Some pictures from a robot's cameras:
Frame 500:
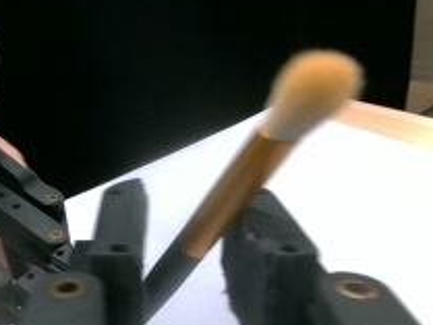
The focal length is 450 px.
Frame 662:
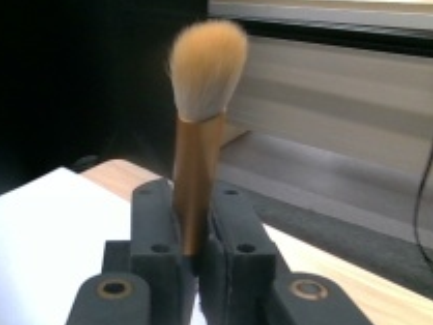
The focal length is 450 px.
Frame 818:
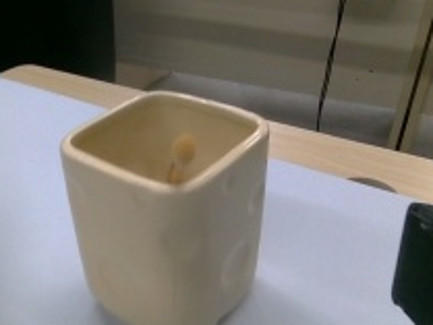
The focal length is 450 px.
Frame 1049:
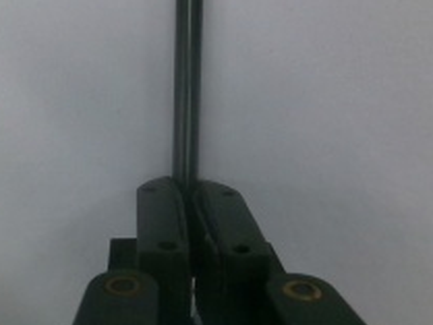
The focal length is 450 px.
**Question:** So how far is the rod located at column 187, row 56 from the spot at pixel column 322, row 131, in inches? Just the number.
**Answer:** 1.4

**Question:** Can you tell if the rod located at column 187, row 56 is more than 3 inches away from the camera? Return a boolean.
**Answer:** true

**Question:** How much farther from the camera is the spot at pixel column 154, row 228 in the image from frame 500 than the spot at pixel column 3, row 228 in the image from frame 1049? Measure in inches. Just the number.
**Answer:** 12.6

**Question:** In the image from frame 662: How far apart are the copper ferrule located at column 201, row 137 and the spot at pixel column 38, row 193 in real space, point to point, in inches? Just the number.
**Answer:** 22.4

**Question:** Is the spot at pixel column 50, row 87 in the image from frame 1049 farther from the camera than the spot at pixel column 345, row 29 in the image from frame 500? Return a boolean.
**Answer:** false

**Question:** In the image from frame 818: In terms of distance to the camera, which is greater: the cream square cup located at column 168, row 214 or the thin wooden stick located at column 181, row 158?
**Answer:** thin wooden stick

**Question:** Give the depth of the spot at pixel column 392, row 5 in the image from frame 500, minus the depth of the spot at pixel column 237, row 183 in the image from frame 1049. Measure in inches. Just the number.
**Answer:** 45.3

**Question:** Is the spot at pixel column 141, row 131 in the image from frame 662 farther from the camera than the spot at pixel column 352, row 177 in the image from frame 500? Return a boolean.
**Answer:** true

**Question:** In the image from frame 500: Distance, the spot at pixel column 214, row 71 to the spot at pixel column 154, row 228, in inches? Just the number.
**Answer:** 30.8

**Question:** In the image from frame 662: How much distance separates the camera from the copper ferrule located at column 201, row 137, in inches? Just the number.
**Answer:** 3.3

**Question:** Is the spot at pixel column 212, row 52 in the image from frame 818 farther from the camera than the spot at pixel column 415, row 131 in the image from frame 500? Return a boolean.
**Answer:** true

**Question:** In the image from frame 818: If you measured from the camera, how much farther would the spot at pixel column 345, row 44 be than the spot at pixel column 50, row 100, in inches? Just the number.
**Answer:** 36.0

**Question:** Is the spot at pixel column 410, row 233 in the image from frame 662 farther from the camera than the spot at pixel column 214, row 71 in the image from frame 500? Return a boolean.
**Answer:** true

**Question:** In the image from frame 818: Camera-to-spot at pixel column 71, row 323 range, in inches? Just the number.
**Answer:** 9.8

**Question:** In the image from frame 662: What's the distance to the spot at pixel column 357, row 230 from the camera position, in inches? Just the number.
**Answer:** 64.9

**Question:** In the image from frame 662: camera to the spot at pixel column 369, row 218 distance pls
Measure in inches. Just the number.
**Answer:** 66.3

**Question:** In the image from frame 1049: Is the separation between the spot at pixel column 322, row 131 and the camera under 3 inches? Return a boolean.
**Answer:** false

